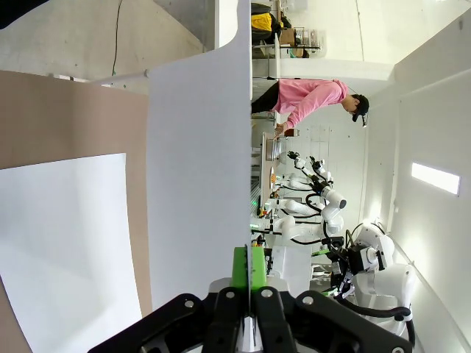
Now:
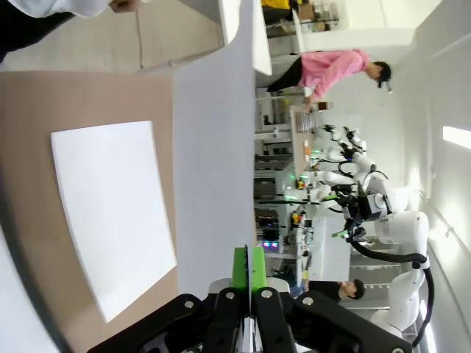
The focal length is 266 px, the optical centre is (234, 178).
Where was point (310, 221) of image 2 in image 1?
[269, 250]
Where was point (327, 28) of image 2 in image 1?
[306, 55]
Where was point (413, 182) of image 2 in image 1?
[374, 214]
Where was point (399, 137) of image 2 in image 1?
[363, 169]
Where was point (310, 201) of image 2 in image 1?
[273, 230]
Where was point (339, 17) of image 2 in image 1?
[318, 45]
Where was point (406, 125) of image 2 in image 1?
[371, 158]
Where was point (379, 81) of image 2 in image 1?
[354, 115]
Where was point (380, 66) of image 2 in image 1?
[357, 99]
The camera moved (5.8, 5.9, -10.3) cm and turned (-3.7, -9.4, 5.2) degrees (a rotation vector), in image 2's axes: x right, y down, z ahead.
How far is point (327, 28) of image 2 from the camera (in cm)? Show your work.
Same point in image 1: (306, 55)
Lens distortion: too large to triangulate
Estimated depth ~ 363.8 cm
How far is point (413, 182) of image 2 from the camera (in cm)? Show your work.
Same point in image 1: (374, 214)
Lens distortion: too large to triangulate
Estimated depth ~ 414.8 cm
